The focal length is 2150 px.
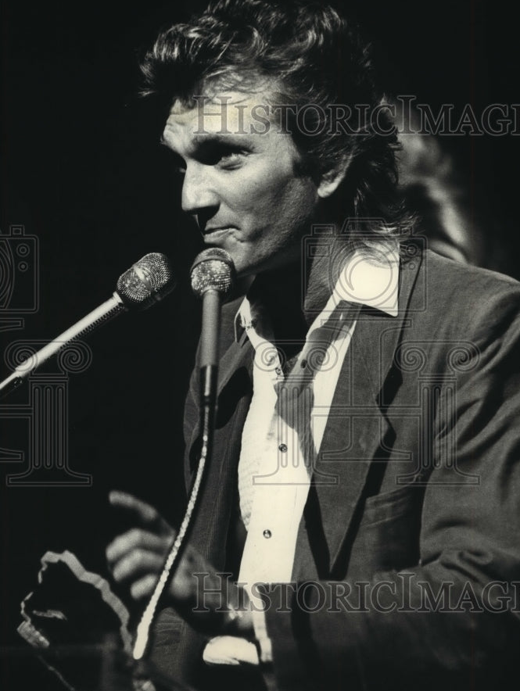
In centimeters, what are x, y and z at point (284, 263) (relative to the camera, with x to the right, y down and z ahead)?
(8, -26, 686)

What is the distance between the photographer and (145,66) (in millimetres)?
7060

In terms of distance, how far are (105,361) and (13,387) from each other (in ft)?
1.03

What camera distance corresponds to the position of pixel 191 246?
22.7ft

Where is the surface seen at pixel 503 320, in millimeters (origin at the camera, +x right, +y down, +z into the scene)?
(746, -78, 6591)

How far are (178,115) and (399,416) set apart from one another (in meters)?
1.23

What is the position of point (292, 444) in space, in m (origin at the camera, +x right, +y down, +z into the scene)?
(0.10, 0.31, 6.74)

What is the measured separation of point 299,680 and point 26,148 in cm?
199

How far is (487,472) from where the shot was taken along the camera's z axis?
6440mm

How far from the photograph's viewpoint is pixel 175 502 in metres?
6.81

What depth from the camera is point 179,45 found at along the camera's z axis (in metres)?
7.04

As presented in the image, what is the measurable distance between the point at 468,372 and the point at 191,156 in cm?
116

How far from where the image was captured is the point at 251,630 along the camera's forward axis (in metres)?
6.61

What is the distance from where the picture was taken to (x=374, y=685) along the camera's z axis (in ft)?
21.3

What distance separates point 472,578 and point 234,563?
756 mm

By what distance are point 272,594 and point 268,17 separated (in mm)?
1828

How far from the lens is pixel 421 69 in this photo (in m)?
6.96

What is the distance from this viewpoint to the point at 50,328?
7.00 metres
